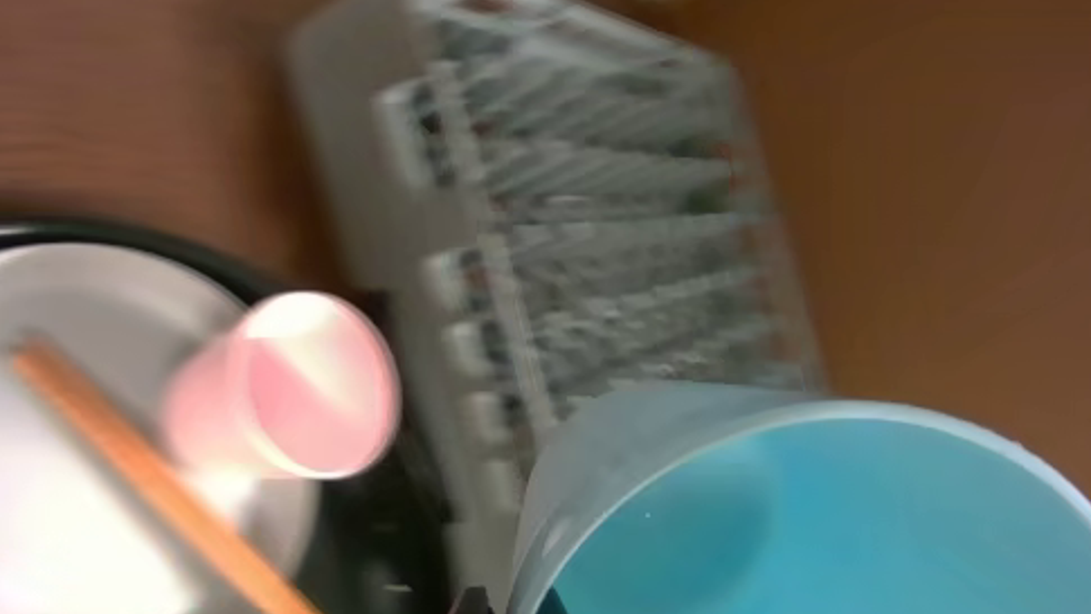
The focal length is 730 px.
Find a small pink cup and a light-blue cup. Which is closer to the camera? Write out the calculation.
Small pink cup: pixel (280, 405), depth ~ 32.1 cm
Light-blue cup: pixel (844, 581), depth ~ 13.0 cm
Depths: 13.0 < 32.1
Answer: light-blue cup
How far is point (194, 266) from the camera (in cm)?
34.2
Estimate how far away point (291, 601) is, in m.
0.330
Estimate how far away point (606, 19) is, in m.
0.555
